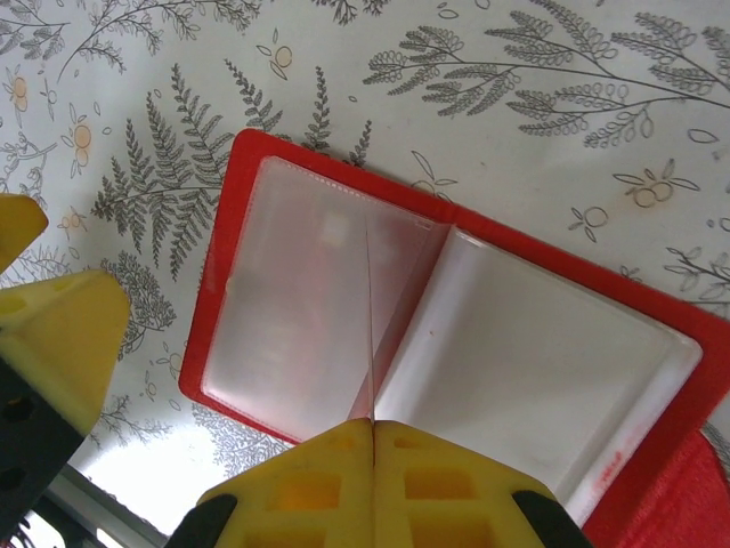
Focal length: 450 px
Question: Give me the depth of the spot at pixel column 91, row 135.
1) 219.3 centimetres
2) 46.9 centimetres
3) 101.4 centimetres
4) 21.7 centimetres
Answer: 4

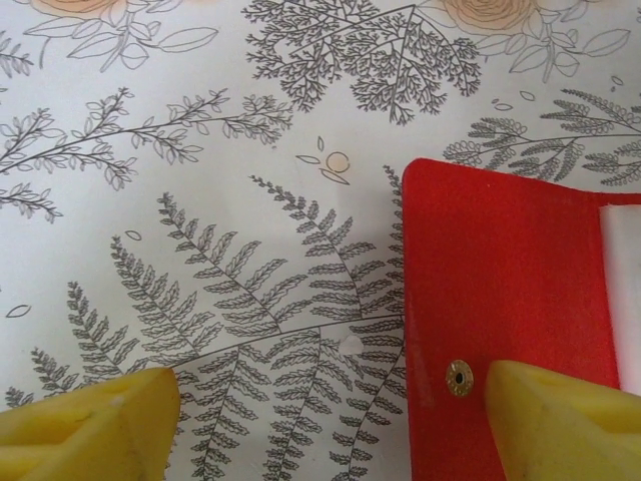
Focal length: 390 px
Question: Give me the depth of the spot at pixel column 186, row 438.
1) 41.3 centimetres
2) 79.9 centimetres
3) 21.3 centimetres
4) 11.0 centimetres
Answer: 4

